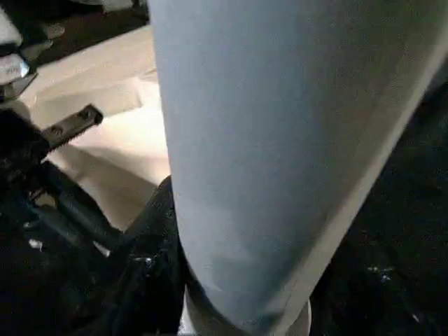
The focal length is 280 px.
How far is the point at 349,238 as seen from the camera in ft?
0.235

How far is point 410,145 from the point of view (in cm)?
26.4

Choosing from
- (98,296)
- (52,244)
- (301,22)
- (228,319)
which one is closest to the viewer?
(301,22)

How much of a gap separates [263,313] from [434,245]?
0.566 feet

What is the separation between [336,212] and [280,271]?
19 mm

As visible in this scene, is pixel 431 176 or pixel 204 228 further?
pixel 431 176

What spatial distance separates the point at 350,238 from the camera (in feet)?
0.235

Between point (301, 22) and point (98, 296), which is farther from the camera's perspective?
point (98, 296)

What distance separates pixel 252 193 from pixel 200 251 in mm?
25

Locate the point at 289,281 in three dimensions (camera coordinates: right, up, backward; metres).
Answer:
(0.016, -0.028, -0.068)

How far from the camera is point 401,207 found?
0.213 m

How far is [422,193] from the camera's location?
222mm

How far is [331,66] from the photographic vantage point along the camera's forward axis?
3.8cm

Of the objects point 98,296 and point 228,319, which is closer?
point 98,296

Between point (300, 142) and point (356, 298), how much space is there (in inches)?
1.76

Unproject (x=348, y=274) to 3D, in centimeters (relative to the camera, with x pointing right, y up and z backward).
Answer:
(3.0, -2.6, -6.7)

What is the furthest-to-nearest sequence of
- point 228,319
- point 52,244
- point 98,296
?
1. point 52,244
2. point 228,319
3. point 98,296

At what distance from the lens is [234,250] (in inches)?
2.44

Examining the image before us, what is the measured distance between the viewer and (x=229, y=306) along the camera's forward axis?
7.6 centimetres

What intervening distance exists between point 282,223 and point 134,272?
34mm

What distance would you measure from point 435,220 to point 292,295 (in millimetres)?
188

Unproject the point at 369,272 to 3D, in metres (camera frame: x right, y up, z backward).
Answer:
(0.033, -0.024, -0.063)

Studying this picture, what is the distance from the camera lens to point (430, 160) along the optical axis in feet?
0.819
